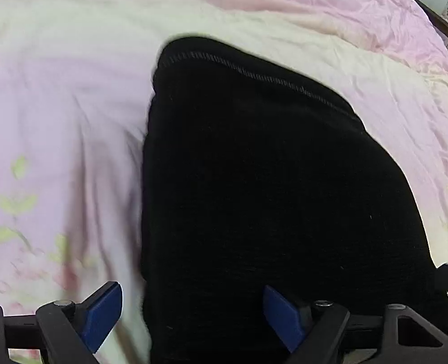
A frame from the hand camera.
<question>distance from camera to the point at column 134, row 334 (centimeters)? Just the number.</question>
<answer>20.0</answer>
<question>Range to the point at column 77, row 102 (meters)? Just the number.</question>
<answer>0.307</answer>
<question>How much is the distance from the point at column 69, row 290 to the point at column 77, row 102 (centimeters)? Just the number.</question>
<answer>19.4</answer>
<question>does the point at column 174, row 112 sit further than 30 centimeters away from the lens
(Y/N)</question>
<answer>N</answer>
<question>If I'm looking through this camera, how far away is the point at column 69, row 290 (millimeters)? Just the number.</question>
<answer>197</answer>
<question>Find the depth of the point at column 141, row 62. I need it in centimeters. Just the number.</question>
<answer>37.1</answer>
